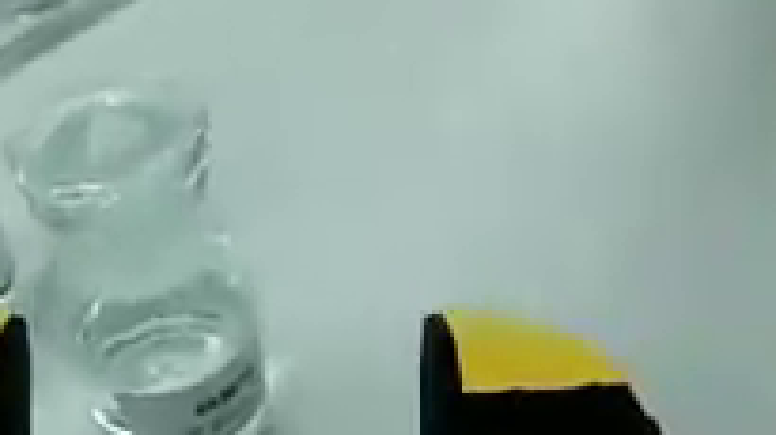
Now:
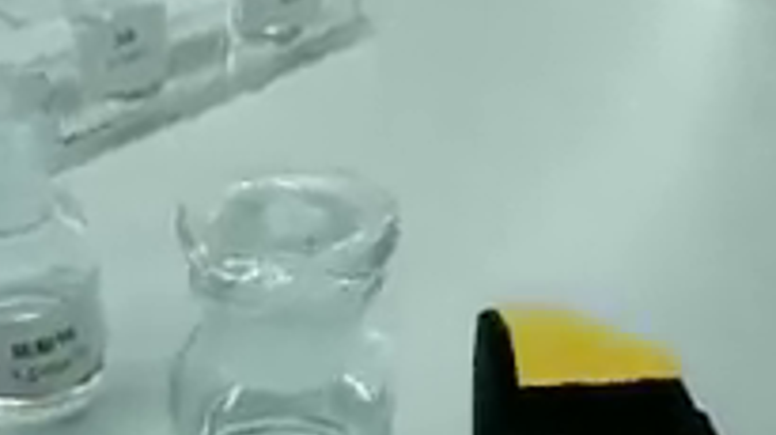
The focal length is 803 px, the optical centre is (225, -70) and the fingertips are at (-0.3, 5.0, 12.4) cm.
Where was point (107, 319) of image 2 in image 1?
[6, 236]
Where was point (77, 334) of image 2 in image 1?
out of view
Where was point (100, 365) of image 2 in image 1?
[10, 279]
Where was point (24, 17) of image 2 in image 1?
out of view
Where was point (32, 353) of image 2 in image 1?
out of view
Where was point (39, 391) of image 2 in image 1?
out of view
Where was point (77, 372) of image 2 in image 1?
out of view
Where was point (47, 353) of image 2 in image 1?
out of view
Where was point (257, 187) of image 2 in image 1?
[84, 105]
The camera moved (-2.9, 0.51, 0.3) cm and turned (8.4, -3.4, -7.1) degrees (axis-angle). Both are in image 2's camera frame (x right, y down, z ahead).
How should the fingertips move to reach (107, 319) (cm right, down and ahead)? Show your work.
Match in image 1: (6, 236)
Lens distortion: too large to triangulate
Depth by eye ≈ 22.8 cm
Right of the camera ≈ -3.7 cm
Down from the camera ≈ 12.2 cm
Offset = (right, down, depth) − fingertips = (-3.7, 12.2, 22.8) − (-0.3, 5.0, 12.4) = (-3.4, 7.2, 10.4) cm
If I closed now, would that point be between the fingertips? no
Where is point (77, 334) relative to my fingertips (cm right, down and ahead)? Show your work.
Match in image 1: out of view, so can't triangulate
Depth by eye ≈ 18.2 cm
Right of the camera ≈ -3.7 cm
Down from the camera ≈ 10.2 cm
Offset = (right, down, depth) − fingertips = (-3.7, 10.2, 18.2) − (-0.3, 5.0, 12.4) = (-3.4, 5.2, 5.8) cm
If I closed now, would that point be between the fingertips? no
